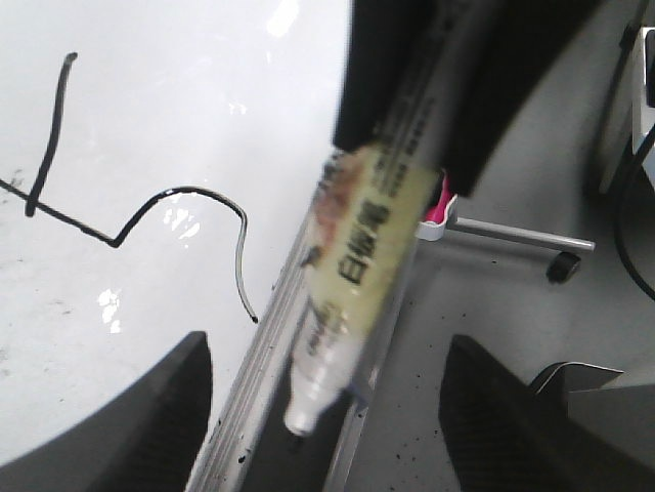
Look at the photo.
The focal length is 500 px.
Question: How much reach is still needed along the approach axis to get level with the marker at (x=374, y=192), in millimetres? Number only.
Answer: 7

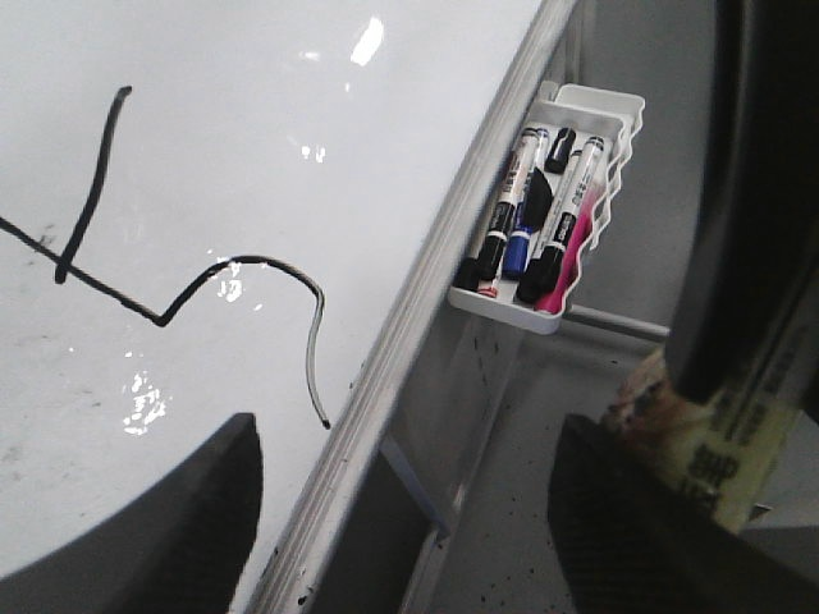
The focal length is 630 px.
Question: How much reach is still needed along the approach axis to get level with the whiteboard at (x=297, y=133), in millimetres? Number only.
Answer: 162

